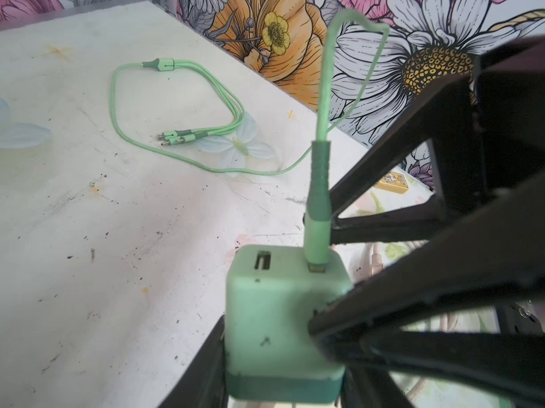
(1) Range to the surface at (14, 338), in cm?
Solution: Depth: 16.1 cm.
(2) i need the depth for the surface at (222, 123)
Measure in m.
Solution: Estimated at 0.319 m.
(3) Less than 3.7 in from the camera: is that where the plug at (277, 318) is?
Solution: yes
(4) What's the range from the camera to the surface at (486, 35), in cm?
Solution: 30.4 cm or so.
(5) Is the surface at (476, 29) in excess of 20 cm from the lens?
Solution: yes
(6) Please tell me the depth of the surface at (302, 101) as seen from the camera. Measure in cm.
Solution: That's 48.8 cm.
